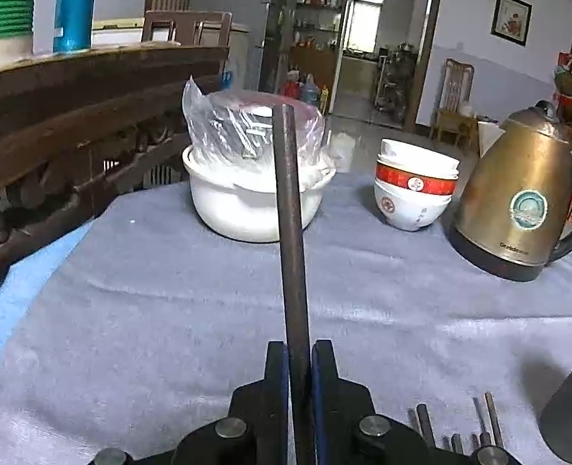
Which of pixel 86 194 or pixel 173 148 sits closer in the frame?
pixel 86 194

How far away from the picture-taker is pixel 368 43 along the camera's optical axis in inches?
171.77

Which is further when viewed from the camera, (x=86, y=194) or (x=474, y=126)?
(x=474, y=126)

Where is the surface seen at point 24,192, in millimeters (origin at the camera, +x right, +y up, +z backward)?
(-280, 46, -343)

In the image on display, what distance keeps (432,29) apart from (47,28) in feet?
13.199

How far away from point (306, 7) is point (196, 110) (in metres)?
4.449

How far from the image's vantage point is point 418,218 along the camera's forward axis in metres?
0.501

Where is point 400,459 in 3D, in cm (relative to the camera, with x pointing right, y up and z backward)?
(2.3, -4.5, -6.4)

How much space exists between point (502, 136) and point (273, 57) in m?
2.920

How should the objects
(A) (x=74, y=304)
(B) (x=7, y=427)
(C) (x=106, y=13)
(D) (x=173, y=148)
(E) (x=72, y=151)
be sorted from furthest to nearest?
(C) (x=106, y=13) → (D) (x=173, y=148) → (E) (x=72, y=151) → (A) (x=74, y=304) → (B) (x=7, y=427)

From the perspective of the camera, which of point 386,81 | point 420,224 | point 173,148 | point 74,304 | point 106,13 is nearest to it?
point 74,304

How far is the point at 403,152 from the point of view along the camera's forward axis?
0.487 m

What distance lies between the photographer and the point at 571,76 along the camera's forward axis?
3.579m

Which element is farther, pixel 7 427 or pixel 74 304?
pixel 74 304

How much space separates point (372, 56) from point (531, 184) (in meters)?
4.652

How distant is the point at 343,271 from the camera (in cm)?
41.8

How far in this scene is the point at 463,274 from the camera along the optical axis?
0.445m

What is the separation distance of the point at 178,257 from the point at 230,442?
13.39 inches

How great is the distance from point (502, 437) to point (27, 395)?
0.358 m

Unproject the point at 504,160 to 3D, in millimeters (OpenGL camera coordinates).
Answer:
(277, 95, -428)

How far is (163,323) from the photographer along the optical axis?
0.305 m

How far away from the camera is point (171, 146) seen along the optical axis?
704 mm

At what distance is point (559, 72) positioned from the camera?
3.630 meters
